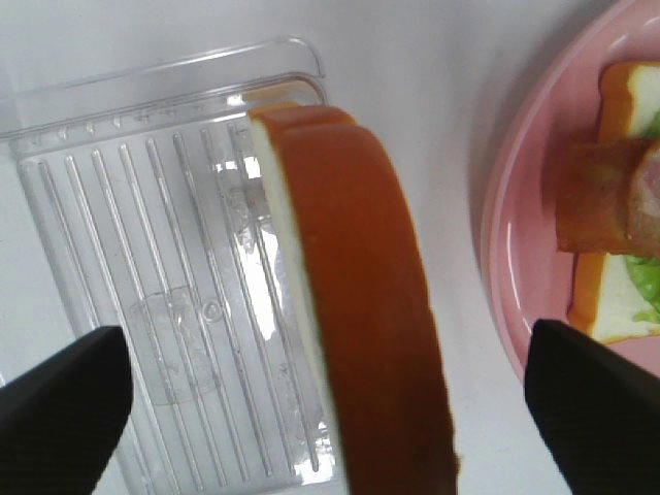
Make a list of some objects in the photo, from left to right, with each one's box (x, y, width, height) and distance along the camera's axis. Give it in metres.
clear plastic tray: [0, 38, 344, 456], 0.210 m
pink plate: [482, 0, 178, 376], 0.214 m
sandwich: [556, 61, 104, 282], 0.187 m

